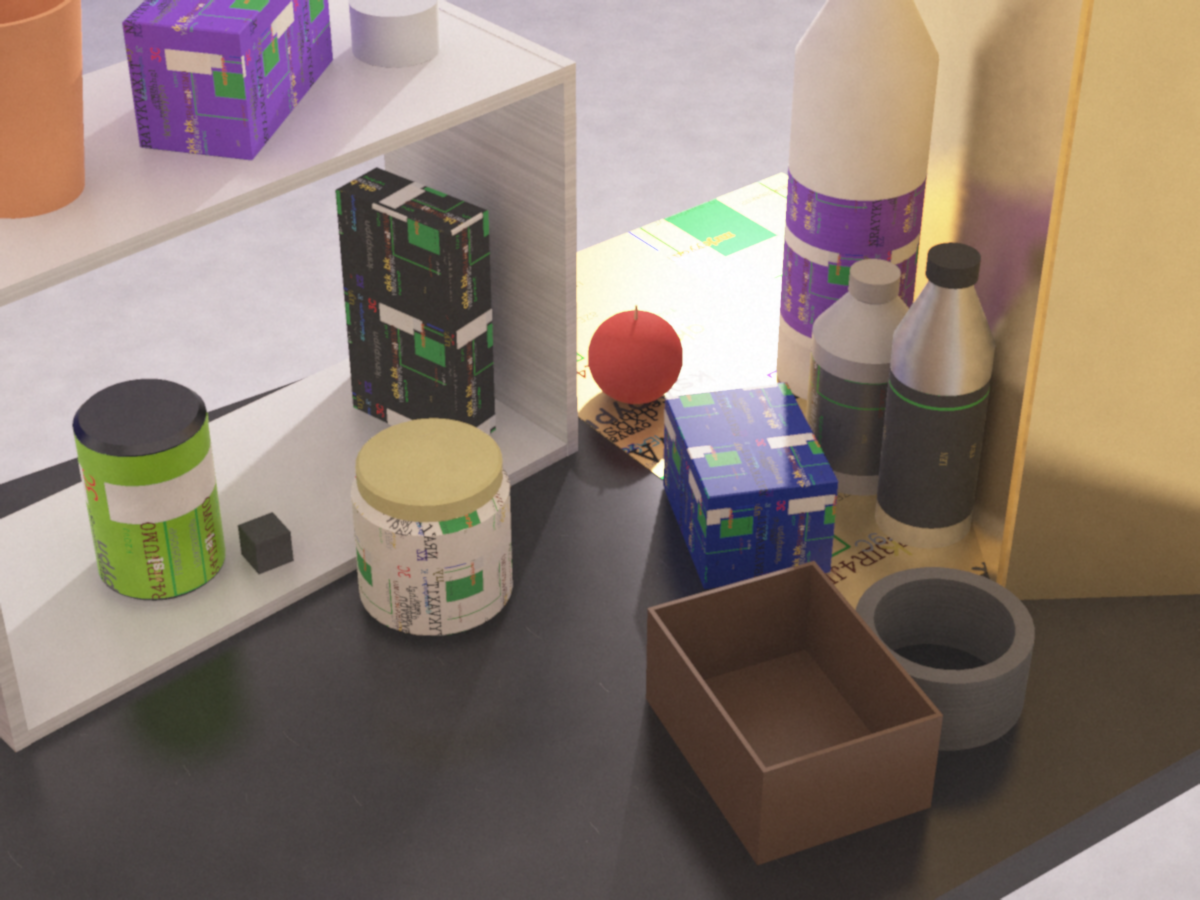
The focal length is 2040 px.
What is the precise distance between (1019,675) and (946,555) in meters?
0.154

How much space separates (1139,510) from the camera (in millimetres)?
1160

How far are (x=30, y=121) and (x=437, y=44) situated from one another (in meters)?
0.268

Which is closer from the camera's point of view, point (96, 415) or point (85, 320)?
point (96, 415)

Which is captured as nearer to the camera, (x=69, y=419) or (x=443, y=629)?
(x=443, y=629)

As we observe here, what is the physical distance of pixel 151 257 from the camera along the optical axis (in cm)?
280.2

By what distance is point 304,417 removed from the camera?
4.358 feet

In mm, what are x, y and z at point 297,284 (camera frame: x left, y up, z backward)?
(406, 222, -2745)

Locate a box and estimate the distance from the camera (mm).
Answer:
(747, 483), 1170 mm

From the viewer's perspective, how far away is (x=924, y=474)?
1.201 meters

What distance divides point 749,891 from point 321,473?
16.44 inches

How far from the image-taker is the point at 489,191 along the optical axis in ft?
4.120

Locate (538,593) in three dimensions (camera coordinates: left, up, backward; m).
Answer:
(0.036, -0.084, -1.198)

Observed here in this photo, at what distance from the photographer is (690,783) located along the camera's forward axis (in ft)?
3.517

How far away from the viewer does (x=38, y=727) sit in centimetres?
109.4

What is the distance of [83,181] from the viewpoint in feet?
3.388

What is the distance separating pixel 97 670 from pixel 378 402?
0.277m

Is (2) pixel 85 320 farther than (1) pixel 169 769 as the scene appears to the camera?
Yes
